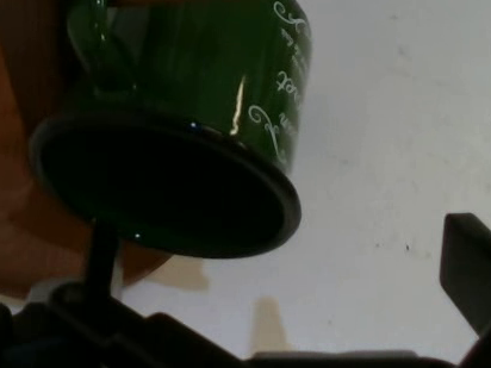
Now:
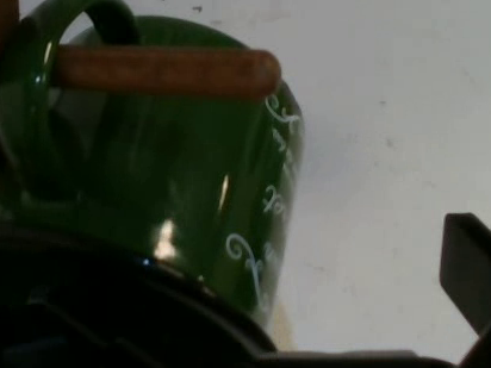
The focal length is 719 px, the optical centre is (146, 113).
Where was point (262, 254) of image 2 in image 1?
[278, 121]
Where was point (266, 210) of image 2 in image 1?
[279, 89]
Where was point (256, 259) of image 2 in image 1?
[273, 124]
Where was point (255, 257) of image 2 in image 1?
[272, 123]
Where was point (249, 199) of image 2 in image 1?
[265, 80]
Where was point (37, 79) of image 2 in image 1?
[98, 1]
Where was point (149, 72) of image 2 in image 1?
out of view
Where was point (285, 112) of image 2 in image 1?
[291, 16]
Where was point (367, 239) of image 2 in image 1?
[383, 134]
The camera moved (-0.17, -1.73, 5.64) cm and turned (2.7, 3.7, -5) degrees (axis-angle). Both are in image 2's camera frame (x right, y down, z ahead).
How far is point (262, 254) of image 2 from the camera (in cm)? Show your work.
Match in image 1: (278, 121)
Lens distortion: small
With the camera's turn undone = (278, 121) rotated by (-2.7, -3.7, 5) degrees = (228, 164)
Parallax in y = 164 - 254 = -90 px
Pixels from centre = 164 - 113 = 51 px
Depth = (focal length · move down - pixels from centre · move ahead) / parallax = (719 · (-1.73) - 51 · 5.64) / (-90) = (-1243.87 - 287.64) / (-90) = -1531.51 / (-90) = 17.0 cm
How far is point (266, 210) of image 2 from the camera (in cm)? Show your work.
Match in image 1: (279, 89)
Lens distortion: small
With the camera's turn undone = (279, 89) rotated by (-2.7, -3.7, 5) degrees = (232, 132)
Parallax in y = 132 - 210 = -78 px
Pixels from centre = 132 - 113 = 19 px
Depth = (focal length · move down - pixels from centre · move ahead) / parallax = (719 · (-1.73) - 19 · 5.64) / (-78) = (-1243.87 - 107.16) / (-78) = -1351.03 / (-78) = 17.3 cm
